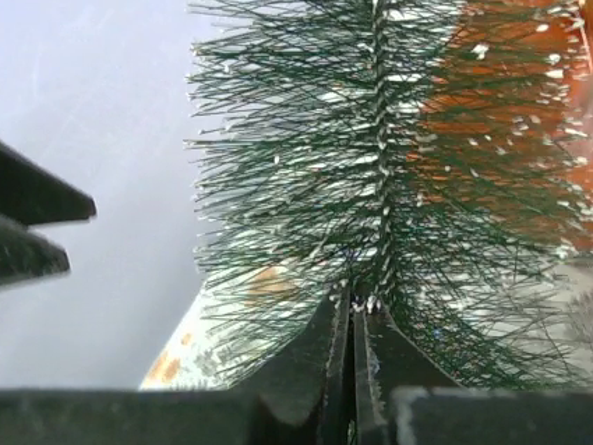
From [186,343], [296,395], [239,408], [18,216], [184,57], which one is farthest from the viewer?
[184,57]

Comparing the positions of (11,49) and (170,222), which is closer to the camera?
(11,49)

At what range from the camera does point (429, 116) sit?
151 mm

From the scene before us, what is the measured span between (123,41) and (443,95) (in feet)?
1.984

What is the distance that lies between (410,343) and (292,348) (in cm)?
2.1

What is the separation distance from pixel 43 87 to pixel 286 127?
571 mm

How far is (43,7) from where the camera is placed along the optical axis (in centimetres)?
63.1

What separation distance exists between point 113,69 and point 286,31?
574 mm

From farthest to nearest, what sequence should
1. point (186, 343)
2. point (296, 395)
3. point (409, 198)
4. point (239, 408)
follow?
1. point (186, 343)
2. point (409, 198)
3. point (296, 395)
4. point (239, 408)

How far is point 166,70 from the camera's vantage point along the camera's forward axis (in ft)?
2.302

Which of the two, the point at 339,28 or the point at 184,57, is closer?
the point at 339,28

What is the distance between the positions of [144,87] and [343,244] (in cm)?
59.9

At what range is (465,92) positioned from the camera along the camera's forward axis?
152 mm

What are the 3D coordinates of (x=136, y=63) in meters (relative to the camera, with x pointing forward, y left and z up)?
(0.683, 0.192, 0.192)

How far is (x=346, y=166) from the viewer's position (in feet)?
0.496

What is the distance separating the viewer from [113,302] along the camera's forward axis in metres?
0.696

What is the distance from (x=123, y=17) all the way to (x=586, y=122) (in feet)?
1.789

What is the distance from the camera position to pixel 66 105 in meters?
0.651

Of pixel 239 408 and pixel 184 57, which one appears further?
pixel 184 57

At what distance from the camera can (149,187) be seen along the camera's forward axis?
0.704m

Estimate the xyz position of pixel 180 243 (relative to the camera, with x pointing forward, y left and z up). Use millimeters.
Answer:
(729, 149, -27)

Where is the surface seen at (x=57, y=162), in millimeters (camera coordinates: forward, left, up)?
(652, 270, 68)

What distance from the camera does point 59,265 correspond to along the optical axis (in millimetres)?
264
